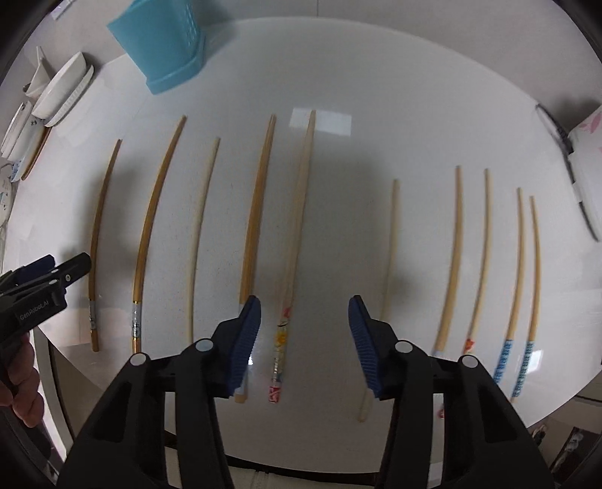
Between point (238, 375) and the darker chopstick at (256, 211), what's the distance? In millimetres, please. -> 113
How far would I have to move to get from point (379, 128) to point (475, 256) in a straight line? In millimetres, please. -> 134
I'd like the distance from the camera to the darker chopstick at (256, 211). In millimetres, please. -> 160
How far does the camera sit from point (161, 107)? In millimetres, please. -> 187
